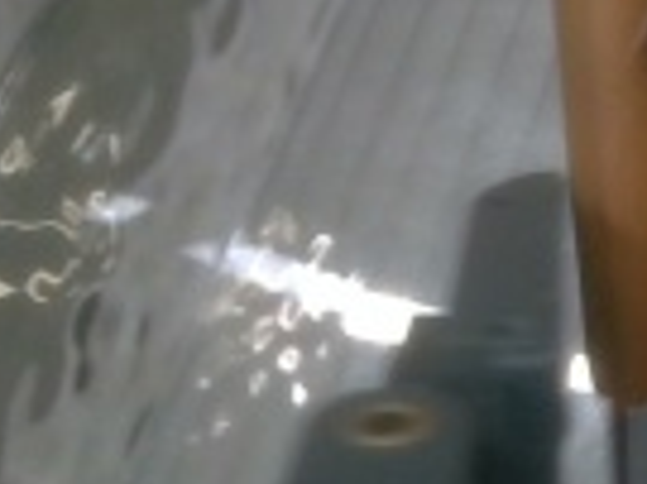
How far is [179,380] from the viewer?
0.202 meters

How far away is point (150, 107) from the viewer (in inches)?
6.89

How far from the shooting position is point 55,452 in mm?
176

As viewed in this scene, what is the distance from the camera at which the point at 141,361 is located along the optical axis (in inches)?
7.50

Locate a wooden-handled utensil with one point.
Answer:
[639, 21]

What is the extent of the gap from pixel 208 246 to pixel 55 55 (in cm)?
5.6

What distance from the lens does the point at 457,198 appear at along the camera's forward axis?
0.666ft

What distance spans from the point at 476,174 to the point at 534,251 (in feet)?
0.378

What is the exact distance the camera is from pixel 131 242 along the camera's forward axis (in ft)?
0.586

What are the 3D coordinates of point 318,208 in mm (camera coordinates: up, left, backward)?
(7, 0, -210)

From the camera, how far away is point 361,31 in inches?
8.70

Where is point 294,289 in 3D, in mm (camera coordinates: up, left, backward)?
(-9, 4, -205)

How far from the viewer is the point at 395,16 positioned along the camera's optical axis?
0.221 meters

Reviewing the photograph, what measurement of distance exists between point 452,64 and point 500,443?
0.149 metres

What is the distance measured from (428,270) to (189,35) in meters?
0.061
